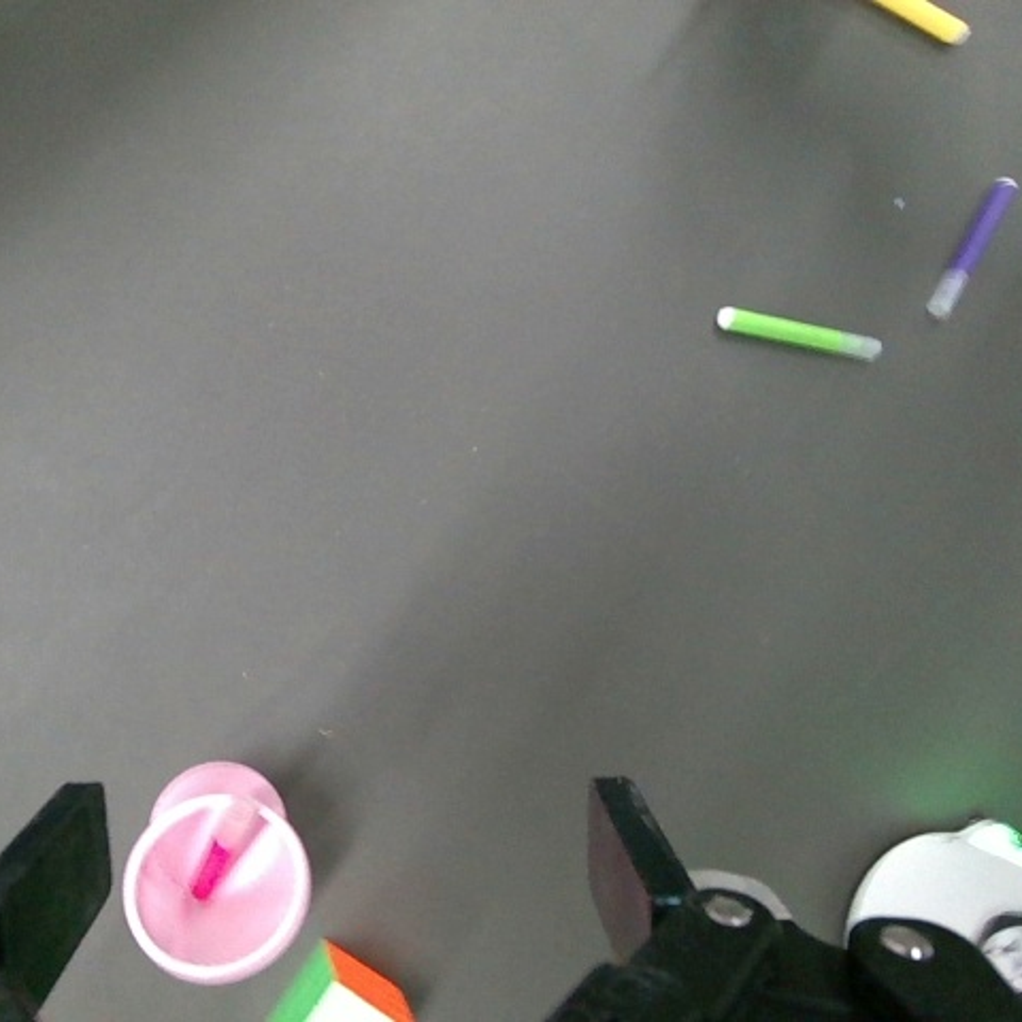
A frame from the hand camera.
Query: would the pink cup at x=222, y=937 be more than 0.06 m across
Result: Yes.
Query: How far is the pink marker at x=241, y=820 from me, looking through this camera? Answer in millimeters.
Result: 437 mm.
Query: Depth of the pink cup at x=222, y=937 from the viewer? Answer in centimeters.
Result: 43.0 cm.
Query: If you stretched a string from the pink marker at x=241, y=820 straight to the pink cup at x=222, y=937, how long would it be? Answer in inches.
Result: 2.4 in.
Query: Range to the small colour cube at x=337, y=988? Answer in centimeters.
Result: 45.3 cm.
